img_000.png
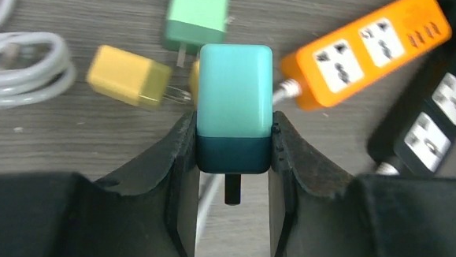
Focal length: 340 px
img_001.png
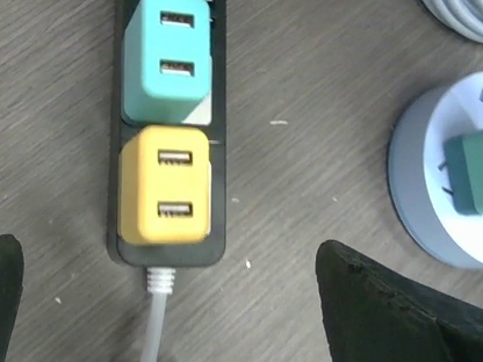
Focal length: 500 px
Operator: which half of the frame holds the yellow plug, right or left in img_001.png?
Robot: left
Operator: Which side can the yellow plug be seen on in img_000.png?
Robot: left
